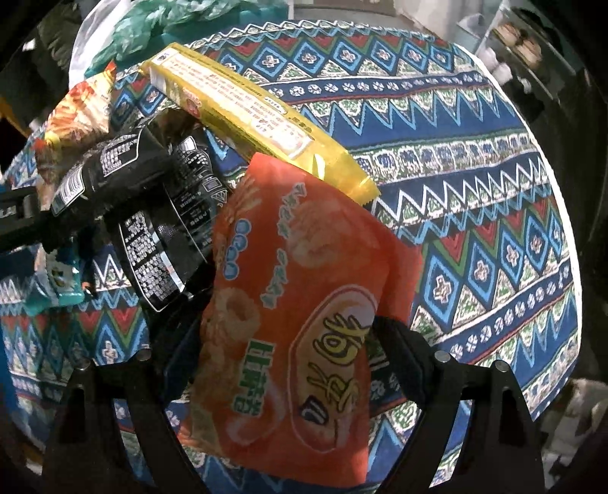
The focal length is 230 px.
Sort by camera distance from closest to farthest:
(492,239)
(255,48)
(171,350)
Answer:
(171,350) < (492,239) < (255,48)

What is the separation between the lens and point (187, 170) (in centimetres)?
11.1

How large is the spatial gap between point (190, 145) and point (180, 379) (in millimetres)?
123

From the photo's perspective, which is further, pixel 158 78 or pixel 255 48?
pixel 255 48

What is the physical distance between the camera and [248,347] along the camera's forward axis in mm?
71

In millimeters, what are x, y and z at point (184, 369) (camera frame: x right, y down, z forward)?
(-40, 45, 70)

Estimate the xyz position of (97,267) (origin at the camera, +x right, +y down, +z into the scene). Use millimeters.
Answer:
(-138, 15, 121)

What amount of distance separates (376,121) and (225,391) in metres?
0.18

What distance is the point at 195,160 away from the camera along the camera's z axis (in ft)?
0.38

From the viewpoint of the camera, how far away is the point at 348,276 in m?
0.08

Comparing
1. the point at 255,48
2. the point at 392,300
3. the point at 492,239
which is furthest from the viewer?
the point at 255,48

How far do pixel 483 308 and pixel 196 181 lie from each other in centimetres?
18.8

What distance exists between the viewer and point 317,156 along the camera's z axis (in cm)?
10.9

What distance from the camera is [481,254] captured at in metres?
0.12

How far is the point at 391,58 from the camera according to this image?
15.5cm

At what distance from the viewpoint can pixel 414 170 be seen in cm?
13.8

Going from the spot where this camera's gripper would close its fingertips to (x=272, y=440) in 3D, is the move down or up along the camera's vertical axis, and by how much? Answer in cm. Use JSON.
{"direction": "down", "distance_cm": 2.7}

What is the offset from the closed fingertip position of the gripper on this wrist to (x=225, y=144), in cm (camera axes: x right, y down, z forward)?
(-4.7, -10.4, 1.2)

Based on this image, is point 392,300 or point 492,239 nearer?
point 392,300

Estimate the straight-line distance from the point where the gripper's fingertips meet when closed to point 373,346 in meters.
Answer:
0.05

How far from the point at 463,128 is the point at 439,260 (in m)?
0.12

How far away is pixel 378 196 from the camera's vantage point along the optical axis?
133 mm

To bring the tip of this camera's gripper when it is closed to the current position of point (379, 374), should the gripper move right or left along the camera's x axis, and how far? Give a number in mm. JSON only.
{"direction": "right", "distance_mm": 44}

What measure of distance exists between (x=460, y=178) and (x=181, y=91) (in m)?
0.20

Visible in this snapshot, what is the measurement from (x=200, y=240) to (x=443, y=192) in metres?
0.15

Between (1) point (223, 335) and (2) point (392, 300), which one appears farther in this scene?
(2) point (392, 300)

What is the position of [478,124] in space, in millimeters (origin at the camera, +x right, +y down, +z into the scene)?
(163, -107, 137)
